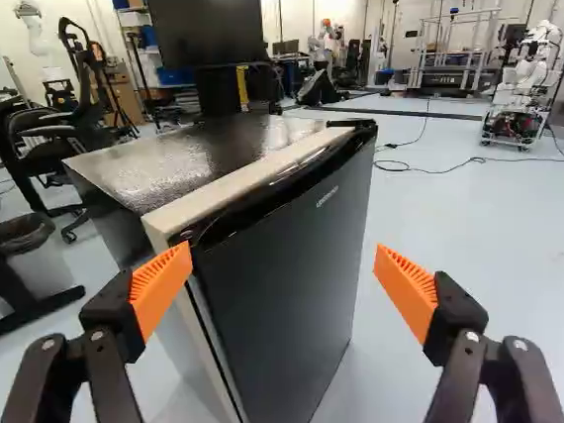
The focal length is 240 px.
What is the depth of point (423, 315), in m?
0.122
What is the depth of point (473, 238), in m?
1.337
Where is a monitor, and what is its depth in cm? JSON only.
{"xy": [208, 26], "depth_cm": 344.8}
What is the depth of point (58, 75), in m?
2.464
